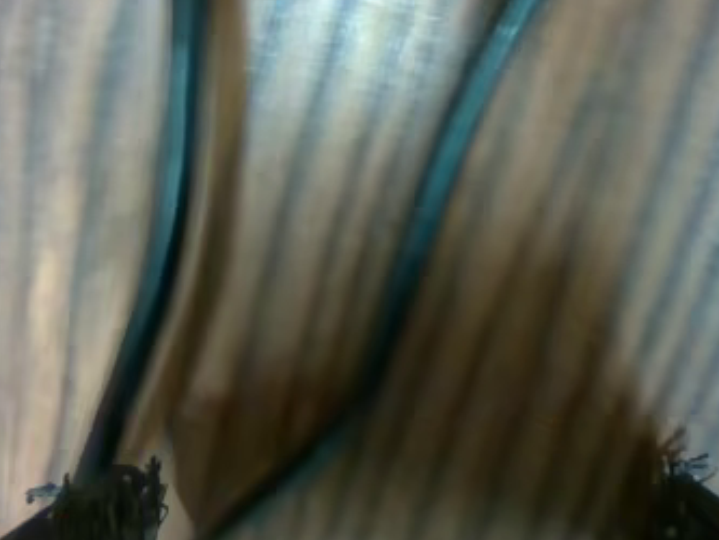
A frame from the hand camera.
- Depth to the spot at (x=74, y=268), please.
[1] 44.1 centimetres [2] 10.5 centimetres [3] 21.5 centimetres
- [2]
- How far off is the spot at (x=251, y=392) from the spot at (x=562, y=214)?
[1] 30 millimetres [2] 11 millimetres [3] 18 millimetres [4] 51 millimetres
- [4]
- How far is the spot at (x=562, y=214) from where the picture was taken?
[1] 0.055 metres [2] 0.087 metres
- [2]
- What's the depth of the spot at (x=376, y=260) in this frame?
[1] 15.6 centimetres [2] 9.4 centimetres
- [2]
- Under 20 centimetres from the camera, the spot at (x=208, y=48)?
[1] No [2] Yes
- [2]
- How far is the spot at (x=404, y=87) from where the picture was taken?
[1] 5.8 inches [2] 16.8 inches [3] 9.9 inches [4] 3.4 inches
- [4]
